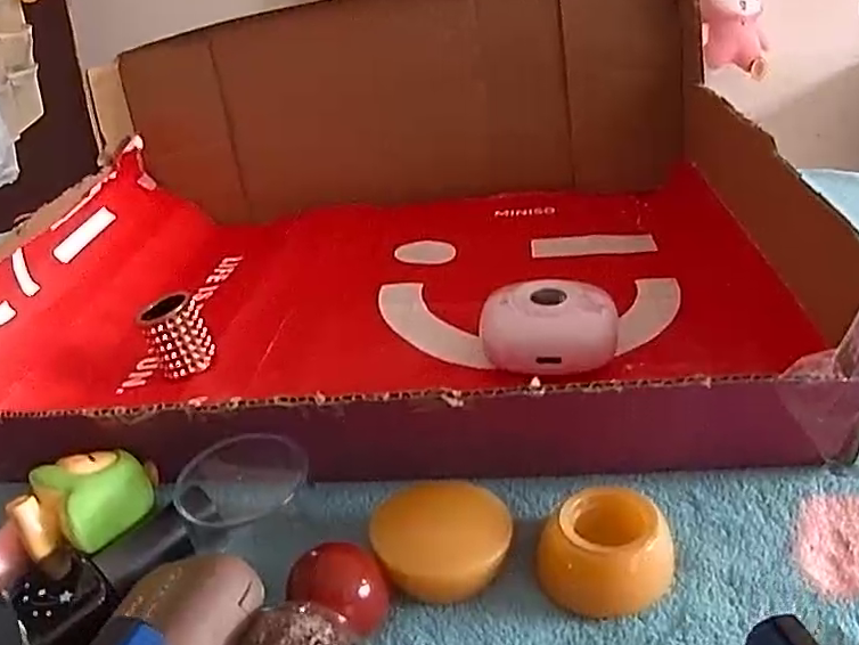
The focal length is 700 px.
### The amber jar at x=606, y=550 is the target. Which way does the red ball at x=337, y=586 have to move in the image to reach it, right or left?
right

### Is the width of the amber jar at x=606, y=550 greater than 3 inches? Answer yes or no.
no

